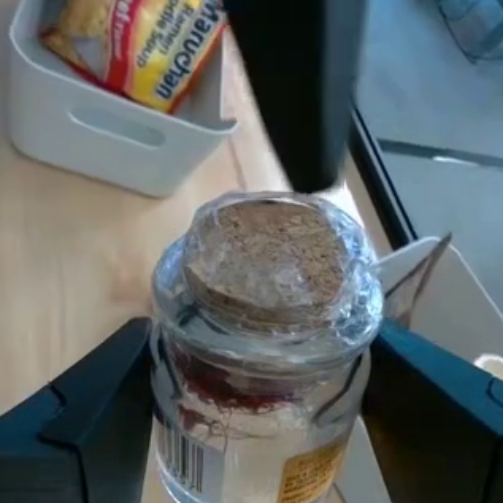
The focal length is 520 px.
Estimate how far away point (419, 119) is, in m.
2.357
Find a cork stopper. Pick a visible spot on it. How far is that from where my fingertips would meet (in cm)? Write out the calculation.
Where the fingertips would meet: pixel (264, 345), depth ≈ 10.9 cm
Cork stopper: pixel (265, 265), depth ≈ 8.1 cm
Forward = object depth - fingertip depth = 8.1 - 10.9 = -2.8 cm
Right of the fingertips ≈ -0.3 cm
Down from the fingertips ≈ -1.7 cm
Distance = sqrt(forward^2 + right^2 + down^2) = sqrt((-2.8)^2 + (-0.3)^2 + (-1.7)^2) = 3.3 cm
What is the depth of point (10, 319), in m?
0.281
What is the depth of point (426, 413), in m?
0.082
